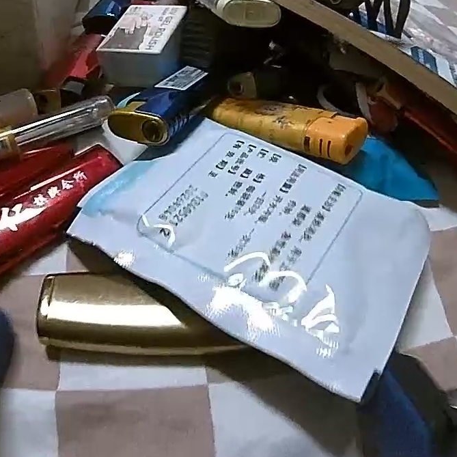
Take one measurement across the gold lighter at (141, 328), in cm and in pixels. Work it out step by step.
True size ≈ 1.7 cm
Opposite edges: (139, 355), (145, 289)
Size in pixels = √((145 - 139)² + (355 - 289)²) = 66 px
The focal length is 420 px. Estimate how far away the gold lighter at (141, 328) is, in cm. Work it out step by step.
Distance = focal length × true size / size in pixels = 420 × 1.7 / 66 = 10.8 cm
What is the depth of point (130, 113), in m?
0.14
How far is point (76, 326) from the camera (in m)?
0.10
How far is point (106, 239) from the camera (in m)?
0.12
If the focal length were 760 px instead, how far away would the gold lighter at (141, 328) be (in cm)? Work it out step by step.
Distance = focal length × true size / size in pixels = 760 × 1.7 / 66 = 19.6 cm
